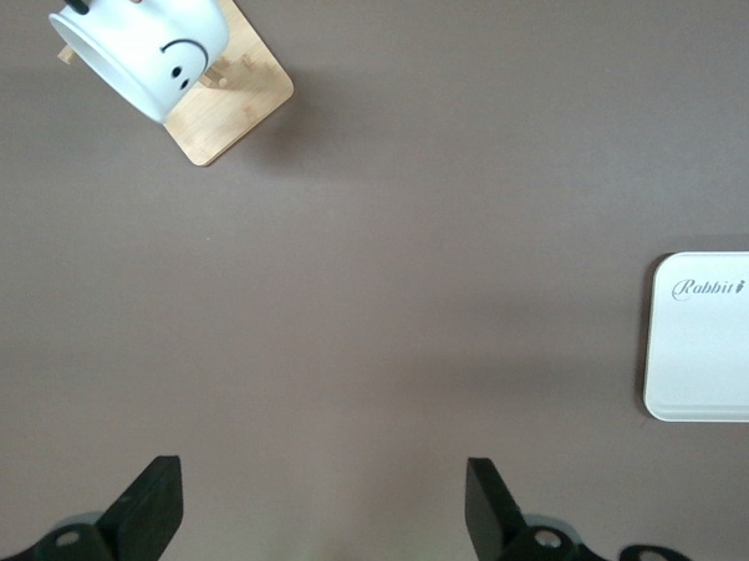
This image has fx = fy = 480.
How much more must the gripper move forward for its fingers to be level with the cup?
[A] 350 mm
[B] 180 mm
B

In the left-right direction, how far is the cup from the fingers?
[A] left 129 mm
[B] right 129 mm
A

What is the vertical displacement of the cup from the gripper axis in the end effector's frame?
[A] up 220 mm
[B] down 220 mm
A

